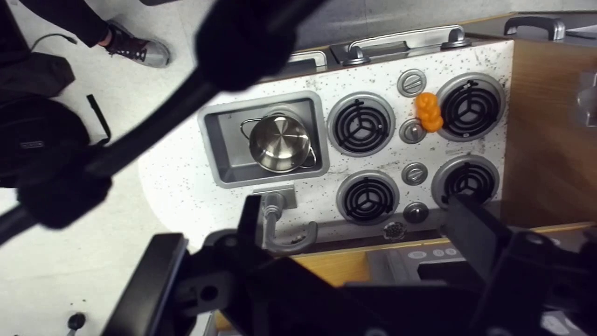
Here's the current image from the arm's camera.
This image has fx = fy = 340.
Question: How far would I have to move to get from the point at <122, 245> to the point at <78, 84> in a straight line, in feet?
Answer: 2.2 ft

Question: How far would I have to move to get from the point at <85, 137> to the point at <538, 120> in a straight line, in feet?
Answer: 4.8 ft

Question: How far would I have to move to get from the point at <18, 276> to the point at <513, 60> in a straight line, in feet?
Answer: 6.8 ft

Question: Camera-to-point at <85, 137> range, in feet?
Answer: 4.4 ft

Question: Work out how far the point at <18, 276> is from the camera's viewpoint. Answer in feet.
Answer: 5.2 ft

